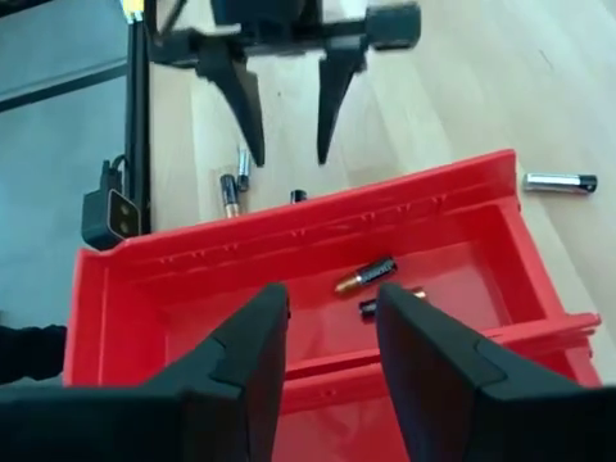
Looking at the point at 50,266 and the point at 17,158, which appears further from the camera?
the point at 17,158

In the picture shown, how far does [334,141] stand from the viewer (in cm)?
39.6

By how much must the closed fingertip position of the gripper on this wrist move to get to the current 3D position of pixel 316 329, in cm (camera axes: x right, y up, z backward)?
(-0.1, -5.8, -21.2)

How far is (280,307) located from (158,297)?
0.267 meters

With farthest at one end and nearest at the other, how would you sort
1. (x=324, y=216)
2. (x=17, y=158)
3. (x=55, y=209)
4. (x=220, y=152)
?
(x=17, y=158), (x=55, y=209), (x=220, y=152), (x=324, y=216)

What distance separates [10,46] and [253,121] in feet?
7.915

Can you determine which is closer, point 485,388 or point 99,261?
point 485,388

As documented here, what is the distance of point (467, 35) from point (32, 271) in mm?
1541

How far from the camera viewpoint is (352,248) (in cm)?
30.8

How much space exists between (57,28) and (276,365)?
2.530m

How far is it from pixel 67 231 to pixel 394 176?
1450 mm

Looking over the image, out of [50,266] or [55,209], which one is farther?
[55,209]

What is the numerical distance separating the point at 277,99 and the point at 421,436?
396 mm

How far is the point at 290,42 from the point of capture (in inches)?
10.94

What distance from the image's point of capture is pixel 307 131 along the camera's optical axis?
40.7cm

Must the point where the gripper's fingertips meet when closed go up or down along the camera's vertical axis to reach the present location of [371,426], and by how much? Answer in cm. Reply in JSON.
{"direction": "down", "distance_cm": 11.6}

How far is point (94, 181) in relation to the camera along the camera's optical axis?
151.8 cm

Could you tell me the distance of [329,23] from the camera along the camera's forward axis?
0.901 feet

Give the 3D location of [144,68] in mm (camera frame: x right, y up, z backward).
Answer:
(-196, 194, -491)

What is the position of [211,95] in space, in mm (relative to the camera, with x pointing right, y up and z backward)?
(-106, 148, -452)

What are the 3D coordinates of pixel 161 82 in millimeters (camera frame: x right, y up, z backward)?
(-171, 172, -477)

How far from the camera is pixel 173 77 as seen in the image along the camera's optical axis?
1.561 ft

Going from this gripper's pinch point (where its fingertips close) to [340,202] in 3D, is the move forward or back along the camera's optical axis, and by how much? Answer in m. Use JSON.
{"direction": "forward", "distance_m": 0.145}

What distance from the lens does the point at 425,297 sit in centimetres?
31.2

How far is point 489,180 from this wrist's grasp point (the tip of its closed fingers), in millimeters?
192

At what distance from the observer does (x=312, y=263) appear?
31.8 centimetres

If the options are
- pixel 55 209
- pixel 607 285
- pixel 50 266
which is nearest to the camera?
pixel 607 285
